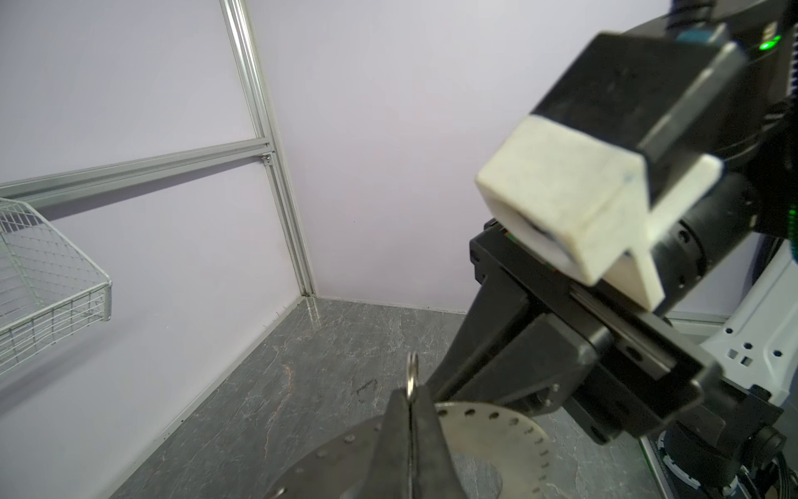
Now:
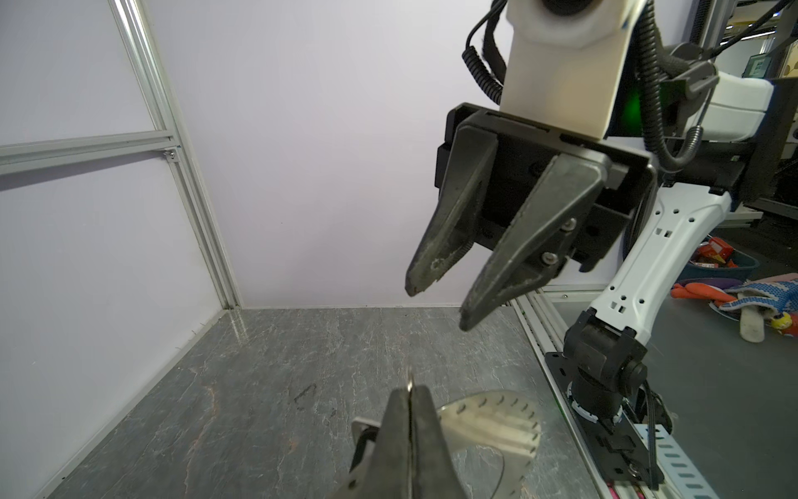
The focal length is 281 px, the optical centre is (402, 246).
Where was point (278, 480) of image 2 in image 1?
hidden
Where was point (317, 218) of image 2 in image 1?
[386, 218]
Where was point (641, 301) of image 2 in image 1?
[777, 353]
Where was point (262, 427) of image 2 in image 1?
[327, 412]
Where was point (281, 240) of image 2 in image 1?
[353, 238]
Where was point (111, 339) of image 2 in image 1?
[217, 314]
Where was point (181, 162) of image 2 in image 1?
[274, 165]
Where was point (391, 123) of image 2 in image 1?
[465, 125]
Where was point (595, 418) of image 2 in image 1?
[696, 483]
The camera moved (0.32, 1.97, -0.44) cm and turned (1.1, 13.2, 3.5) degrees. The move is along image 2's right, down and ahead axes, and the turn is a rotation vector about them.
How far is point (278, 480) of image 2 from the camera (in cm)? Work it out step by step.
Same point in image 1: hidden, so can't triangulate
Depth: about 37.2 cm
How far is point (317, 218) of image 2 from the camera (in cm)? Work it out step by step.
Same point in image 1: (386, 218)
Lens distortion: small
With the camera's turn undone = (386, 218) rotated by (-1.1, -13.2, -3.5) degrees = (317, 226)
Disparity in y = 226 - 218 = 8 px, too small to triangulate
Depth: about 67.1 cm
